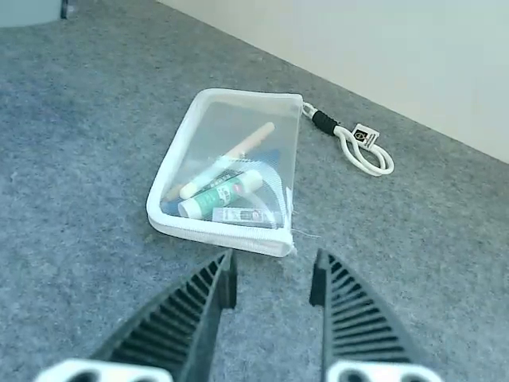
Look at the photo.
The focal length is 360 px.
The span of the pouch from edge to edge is 0.14 m.
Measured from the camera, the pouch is 0.43 m away.
